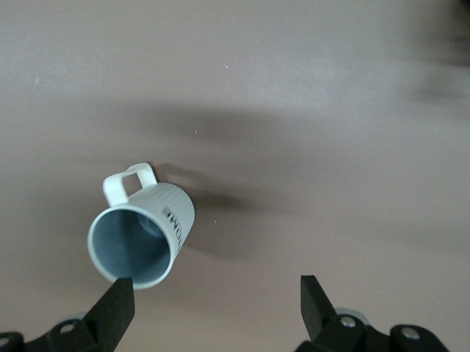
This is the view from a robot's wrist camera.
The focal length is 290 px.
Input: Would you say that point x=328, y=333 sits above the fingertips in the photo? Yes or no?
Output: No.
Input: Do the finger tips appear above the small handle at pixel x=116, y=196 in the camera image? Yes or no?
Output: No.
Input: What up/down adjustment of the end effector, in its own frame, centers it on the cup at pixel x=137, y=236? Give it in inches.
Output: The up/down move of the end effector in its own frame that lines it up with the cup at pixel x=137, y=236 is 1.1 inches down.
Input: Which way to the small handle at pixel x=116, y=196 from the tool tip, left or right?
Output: From what I can see, left.
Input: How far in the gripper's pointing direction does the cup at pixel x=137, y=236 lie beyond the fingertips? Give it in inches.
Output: Around 6.4 inches to go.
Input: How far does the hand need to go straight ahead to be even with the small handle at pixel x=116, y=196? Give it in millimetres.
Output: Estimated 110 millimetres.
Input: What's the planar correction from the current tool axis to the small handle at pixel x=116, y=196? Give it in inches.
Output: Move the gripper 4.0 inches to the left and 1.1 inches up.
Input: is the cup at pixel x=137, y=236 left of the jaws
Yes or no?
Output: Yes.
